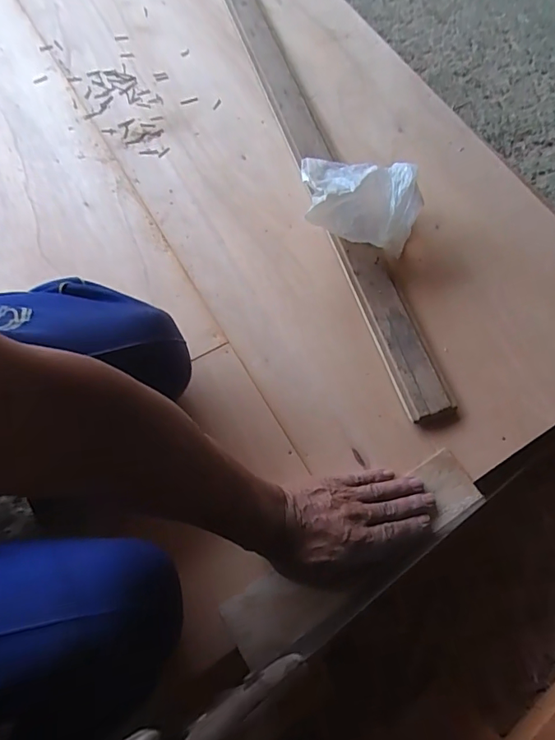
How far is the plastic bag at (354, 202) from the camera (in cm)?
59.7
